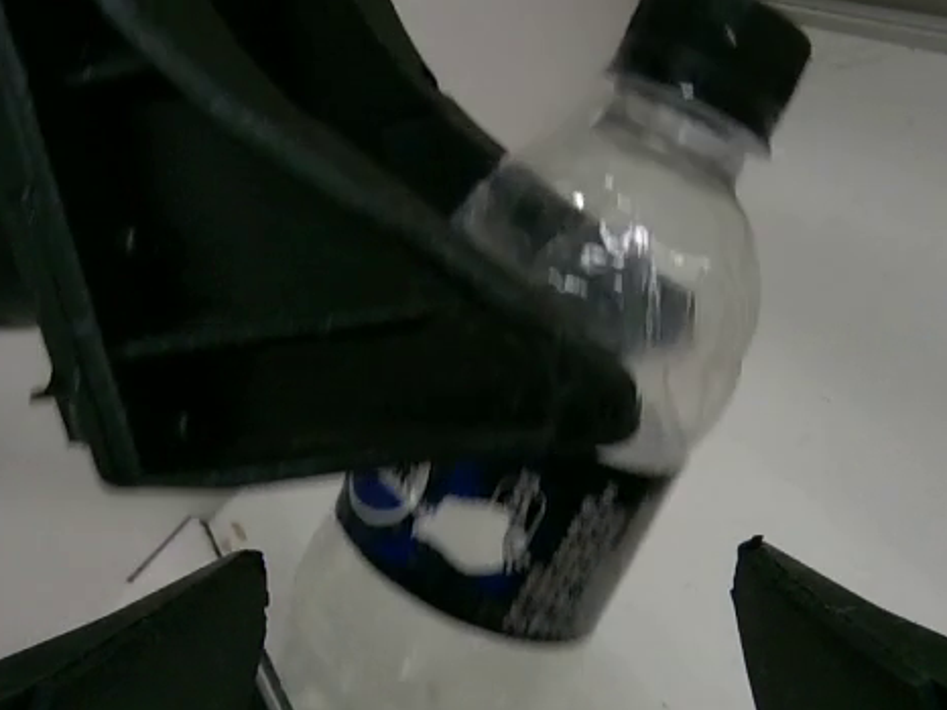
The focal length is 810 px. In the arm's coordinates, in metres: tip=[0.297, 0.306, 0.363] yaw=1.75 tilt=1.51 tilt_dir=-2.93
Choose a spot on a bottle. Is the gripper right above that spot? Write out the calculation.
Bottle: at (450, 574)
Going straight down, the gripper lands at: (500, 563)
Error right in the image ≈ -0.006 m
Error up in the image ≈ -0.004 m
Image right, in the arm's axes = (cos(yaw), sin(yaw)) = (cos(1.75), sin(1.75)) = (-0.178, 0.984)
Image up, in the arm's axes = (-sin(yaw), cos(yaw)) = (-0.984, -0.178)
Move = error right * image right + error up * image up = -0.006 * (-0.178, 0.984) + (-0.004) * (-0.984, -0.178) = (0.005, -0.005) m
Target = tip + move = (0.297, 0.306) + (0.005, -0.005) = (0.302, 0.301) m
Distance to move = sqrt(0.005^2 + (-0.005)^2) = 0.007 m
Lined up (within 0.02 m)? 0.007 < 0.02, so yes
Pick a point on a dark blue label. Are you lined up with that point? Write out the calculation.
Dark blue label: at (517, 550)
Going straight down, the gripper lands at: (500, 563)
Error right in the image ≈ 0.007 m
Error up in the image ≈ -0.002 m
Image right, in the arm's axes = (cos(yaw), sin(yaw)) = (cos(1.75), sin(1.75)) = (-0.178, 0.984)
Image up, in the arm's axes = (-sin(yaw), cos(yaw)) = (-0.984, -0.178)
Move = error right * image right + error up * image up = 0.007 * (-0.178, 0.984) + (-0.002) * (-0.984, -0.178) = (0.001, 0.007) m
Target = tip + move = (0.297, 0.306) + (0.001, 0.007) = (0.298, 0.313) m
Distance to move = sqrt(0.001^2 + 0.007^2) = 0.007 m
Lined up (within 0.02 m)? 0.007 < 0.02, so yes
